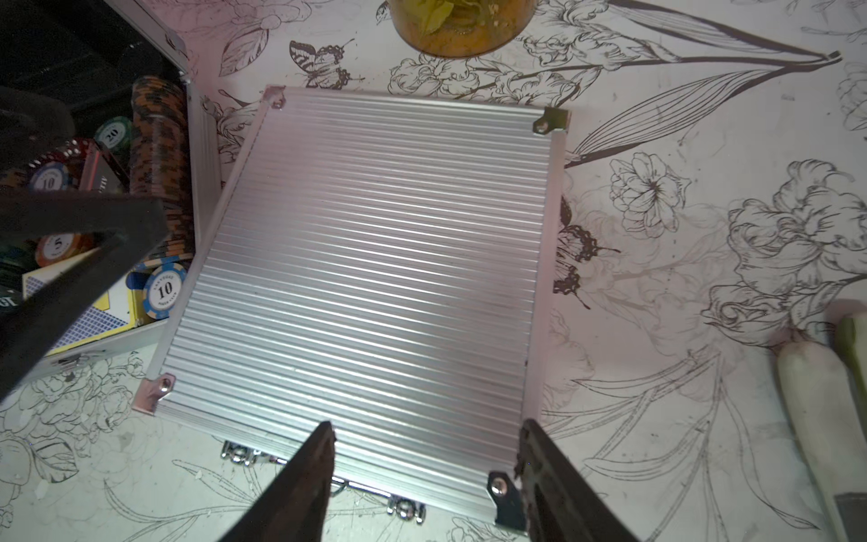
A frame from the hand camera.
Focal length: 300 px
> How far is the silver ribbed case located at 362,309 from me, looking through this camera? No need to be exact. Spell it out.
seventeen centimetres
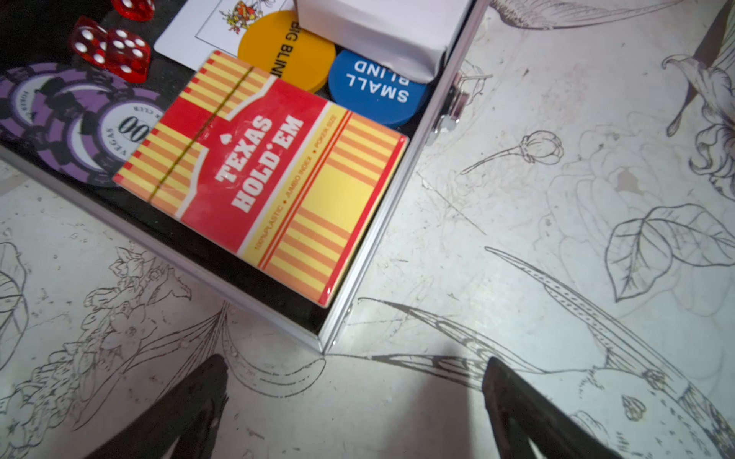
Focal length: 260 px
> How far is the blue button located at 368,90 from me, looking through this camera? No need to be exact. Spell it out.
eleven centimetres
